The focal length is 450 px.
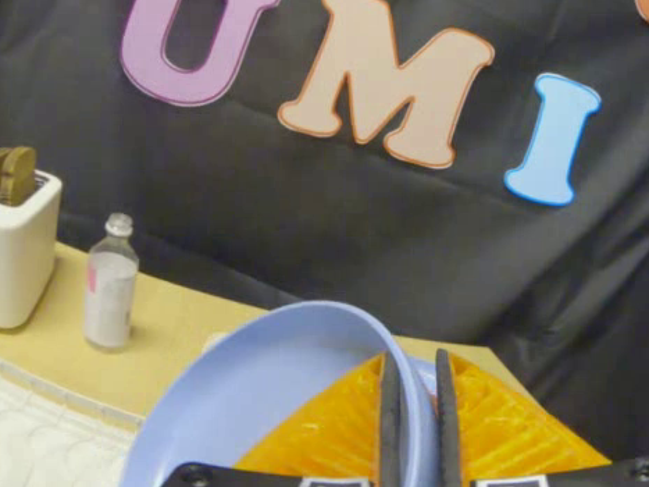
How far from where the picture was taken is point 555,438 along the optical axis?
8.4cm

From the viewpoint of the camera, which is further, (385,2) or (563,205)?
(563,205)

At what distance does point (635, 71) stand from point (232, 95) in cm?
89.7

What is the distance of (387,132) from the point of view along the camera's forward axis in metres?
0.796

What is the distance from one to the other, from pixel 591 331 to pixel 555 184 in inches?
18.01

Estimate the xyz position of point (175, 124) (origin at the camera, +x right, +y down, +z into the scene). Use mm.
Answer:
(-279, -233, 773)

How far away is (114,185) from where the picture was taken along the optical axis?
0.804 meters

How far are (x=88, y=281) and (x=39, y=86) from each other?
0.528 metres

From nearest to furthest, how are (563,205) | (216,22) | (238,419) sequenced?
(238,419) → (216,22) → (563,205)

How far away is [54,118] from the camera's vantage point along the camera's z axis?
2.453ft

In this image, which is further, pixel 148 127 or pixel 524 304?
pixel 524 304

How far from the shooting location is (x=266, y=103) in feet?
2.522

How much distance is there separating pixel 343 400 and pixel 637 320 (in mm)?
1105

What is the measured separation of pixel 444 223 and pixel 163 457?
28.95 inches

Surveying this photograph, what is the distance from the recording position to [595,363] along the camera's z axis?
969 millimetres

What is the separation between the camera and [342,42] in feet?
2.413

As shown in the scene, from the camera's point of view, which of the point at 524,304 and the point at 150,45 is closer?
the point at 150,45

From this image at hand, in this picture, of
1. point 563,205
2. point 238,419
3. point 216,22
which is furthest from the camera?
point 563,205

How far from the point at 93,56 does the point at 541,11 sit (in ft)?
2.977

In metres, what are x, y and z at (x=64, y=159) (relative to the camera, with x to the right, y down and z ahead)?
(-0.521, -0.159, 0.777)

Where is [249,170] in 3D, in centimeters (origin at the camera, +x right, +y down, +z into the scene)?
(-13.9, -14.6, 80.7)

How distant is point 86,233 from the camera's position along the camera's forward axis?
2.727 ft

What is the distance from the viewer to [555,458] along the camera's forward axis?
0.077 metres
